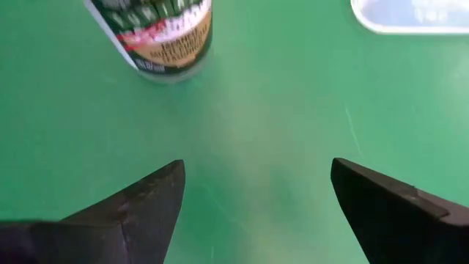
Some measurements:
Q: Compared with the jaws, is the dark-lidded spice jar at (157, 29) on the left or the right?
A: left
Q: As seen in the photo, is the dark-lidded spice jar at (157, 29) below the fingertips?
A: no
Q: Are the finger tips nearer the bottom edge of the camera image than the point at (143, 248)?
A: no
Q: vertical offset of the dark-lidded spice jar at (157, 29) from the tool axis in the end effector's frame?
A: 61mm up
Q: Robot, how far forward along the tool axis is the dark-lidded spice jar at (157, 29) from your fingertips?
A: 9mm
